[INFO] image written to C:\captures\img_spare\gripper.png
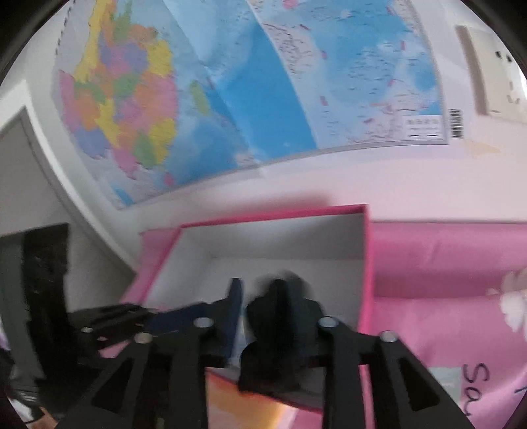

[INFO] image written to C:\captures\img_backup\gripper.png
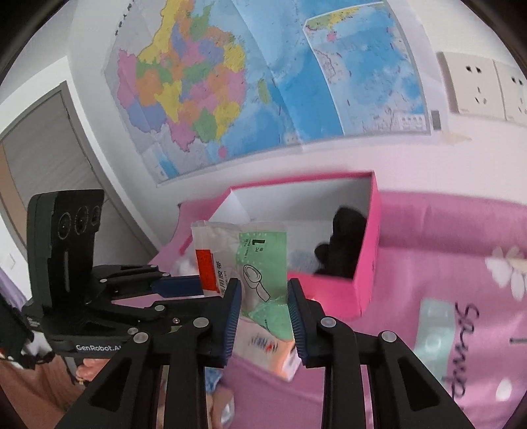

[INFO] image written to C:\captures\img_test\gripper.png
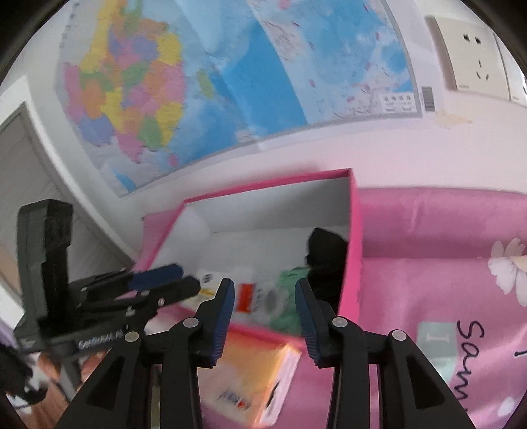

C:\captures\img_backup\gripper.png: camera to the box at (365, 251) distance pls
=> 178 millimeters
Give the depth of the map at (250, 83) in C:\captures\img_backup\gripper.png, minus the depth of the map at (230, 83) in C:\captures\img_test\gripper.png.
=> 74 millimeters
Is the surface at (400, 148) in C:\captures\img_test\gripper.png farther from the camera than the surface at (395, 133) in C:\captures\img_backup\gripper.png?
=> no
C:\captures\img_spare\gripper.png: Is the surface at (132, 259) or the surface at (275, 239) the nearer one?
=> the surface at (275, 239)
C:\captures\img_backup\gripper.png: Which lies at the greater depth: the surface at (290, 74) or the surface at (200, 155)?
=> the surface at (200, 155)
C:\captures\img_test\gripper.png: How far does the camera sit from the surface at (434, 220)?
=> 190 millimeters
